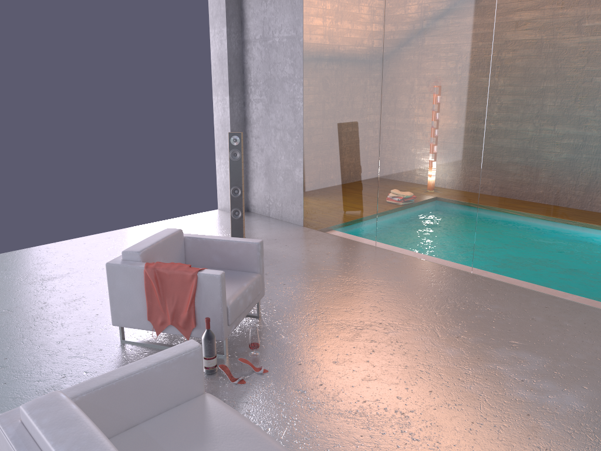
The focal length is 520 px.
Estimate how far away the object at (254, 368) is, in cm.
392.4
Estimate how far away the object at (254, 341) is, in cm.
413.7
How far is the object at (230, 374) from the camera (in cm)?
379.9
